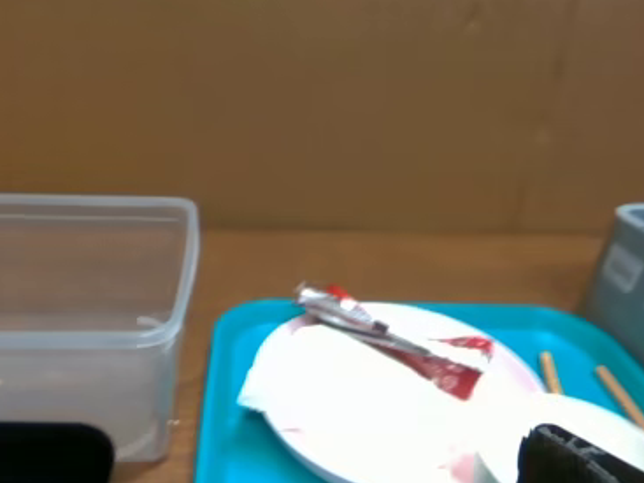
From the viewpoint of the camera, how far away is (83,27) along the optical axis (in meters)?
0.528

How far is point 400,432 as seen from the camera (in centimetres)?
36.1

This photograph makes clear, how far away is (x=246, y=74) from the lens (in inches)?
22.22

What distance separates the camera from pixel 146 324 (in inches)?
17.32

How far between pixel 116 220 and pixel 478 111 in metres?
0.386

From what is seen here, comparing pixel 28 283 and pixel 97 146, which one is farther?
pixel 97 146

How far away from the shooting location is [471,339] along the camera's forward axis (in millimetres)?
410

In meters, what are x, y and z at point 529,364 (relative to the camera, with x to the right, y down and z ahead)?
(0.152, 0.092, 0.445)

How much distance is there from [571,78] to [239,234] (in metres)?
0.374

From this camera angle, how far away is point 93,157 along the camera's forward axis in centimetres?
58.7

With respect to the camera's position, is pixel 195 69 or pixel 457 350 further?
pixel 195 69

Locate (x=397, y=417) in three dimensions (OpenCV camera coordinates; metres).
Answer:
(0.047, 0.113, 0.372)

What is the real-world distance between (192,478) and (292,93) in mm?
389

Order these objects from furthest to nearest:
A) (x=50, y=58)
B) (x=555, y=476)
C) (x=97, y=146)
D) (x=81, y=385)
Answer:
1. (x=97, y=146)
2. (x=50, y=58)
3. (x=81, y=385)
4. (x=555, y=476)

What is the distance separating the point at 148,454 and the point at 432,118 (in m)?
0.438

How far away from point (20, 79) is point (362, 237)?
39.5cm

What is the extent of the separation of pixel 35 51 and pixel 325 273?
1.180 feet

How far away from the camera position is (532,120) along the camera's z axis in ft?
2.041

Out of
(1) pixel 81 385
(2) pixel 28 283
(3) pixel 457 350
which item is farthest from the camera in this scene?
(2) pixel 28 283

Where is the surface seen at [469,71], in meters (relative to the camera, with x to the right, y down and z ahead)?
(0.144, -0.169, 0.589)

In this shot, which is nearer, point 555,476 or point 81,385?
point 555,476

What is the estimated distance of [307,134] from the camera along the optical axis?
23.60 inches

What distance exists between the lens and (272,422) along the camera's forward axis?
336mm
